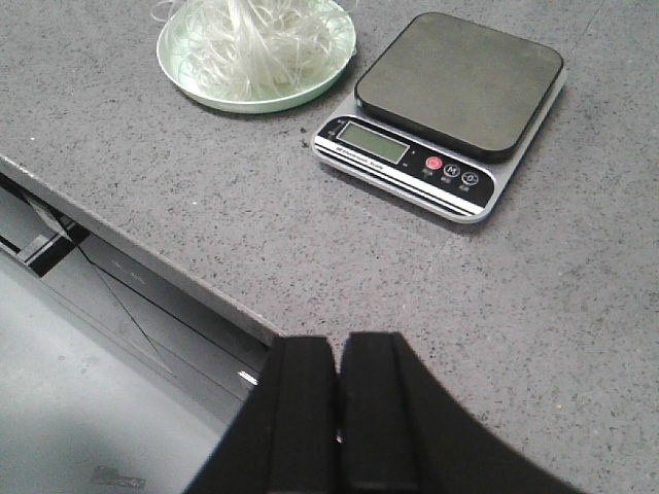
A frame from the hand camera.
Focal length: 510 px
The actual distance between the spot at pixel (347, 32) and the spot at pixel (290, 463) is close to 47 centimeters.
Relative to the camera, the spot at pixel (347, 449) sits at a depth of 8 centimeters.
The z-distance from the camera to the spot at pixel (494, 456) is 7 centimeters.
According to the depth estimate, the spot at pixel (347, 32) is 49 centimeters from the camera.
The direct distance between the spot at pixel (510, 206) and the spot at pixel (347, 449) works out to 34 centimeters.
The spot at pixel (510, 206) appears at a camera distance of 39 centimeters.
